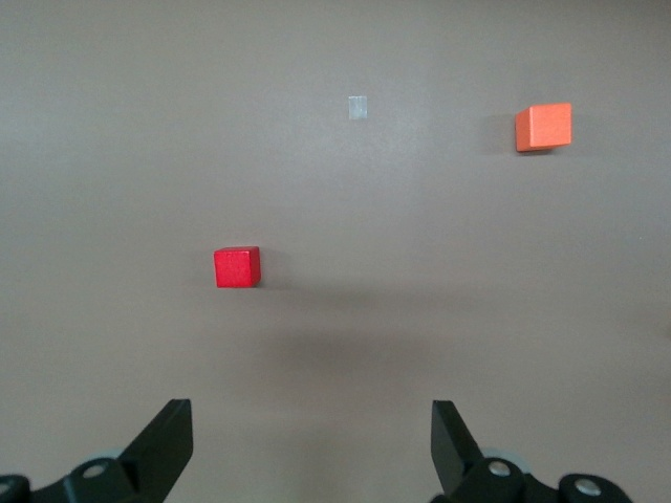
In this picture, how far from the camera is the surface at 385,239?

around 569 mm

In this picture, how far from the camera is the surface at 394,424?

around 607 mm

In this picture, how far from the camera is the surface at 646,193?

around 540 mm

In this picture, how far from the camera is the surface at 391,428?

around 607 mm

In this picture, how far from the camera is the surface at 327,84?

around 545 mm

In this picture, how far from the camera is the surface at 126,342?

around 614 mm

